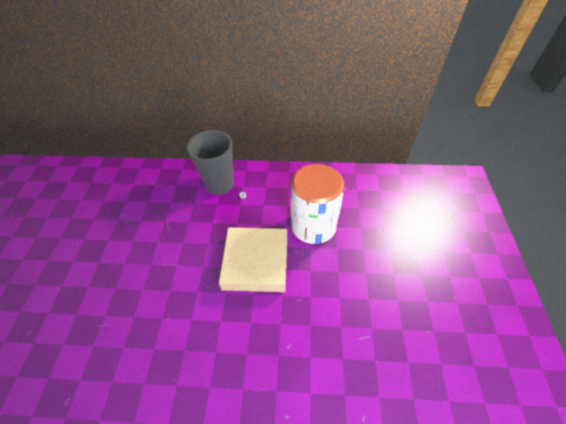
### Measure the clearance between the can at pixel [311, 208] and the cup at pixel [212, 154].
11.9 cm.

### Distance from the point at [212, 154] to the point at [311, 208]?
23.3 cm.

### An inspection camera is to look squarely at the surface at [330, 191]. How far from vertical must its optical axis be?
1°.

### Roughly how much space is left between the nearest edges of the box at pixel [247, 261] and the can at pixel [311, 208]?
1.2 cm.

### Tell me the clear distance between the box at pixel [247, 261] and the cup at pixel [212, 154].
9.0 cm.

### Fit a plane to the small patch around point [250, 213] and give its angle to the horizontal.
0°.

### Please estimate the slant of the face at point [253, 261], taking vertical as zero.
90°.

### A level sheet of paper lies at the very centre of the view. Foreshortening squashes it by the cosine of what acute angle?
37°.

